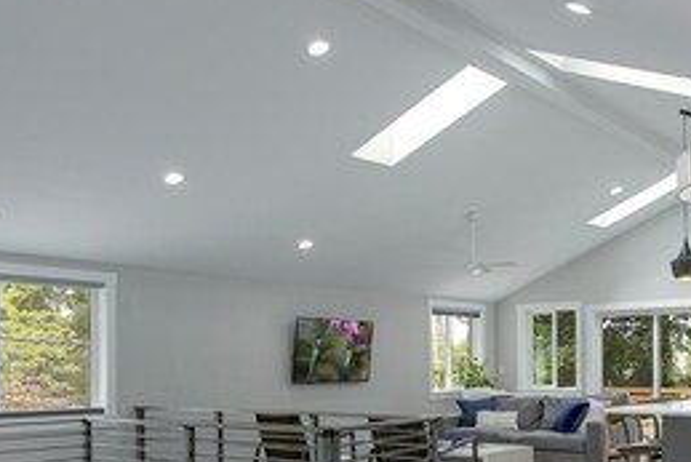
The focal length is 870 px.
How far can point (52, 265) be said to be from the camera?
7018 mm

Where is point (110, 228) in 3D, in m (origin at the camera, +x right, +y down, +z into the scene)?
(-1.70, 0.01, 6.72)

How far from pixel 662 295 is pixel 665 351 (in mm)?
694

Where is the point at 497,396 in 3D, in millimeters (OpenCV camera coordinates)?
(1874, 2029, 10379)

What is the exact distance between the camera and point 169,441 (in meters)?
7.30

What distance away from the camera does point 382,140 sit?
6.87 metres

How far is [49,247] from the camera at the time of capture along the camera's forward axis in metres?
6.81

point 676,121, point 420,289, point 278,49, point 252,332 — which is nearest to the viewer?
point 278,49

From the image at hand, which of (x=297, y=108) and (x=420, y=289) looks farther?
(x=420, y=289)

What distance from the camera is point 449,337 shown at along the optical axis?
1100 cm

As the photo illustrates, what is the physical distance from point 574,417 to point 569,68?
4.36 m

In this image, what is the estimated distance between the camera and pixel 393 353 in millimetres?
9776

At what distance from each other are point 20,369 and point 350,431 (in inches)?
126

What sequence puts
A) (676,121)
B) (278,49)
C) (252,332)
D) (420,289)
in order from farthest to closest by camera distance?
1. (420,289)
2. (252,332)
3. (676,121)
4. (278,49)

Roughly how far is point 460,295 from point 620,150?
3.43 metres

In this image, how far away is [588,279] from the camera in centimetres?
1056

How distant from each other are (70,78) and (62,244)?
2182mm

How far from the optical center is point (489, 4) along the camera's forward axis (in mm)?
4334

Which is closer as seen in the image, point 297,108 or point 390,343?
point 297,108

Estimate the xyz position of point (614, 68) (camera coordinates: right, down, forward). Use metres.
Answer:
(1.66, -0.98, 5.38)

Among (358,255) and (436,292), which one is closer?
(358,255)

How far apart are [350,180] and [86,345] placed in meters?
2.53

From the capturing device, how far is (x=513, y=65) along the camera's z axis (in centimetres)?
578
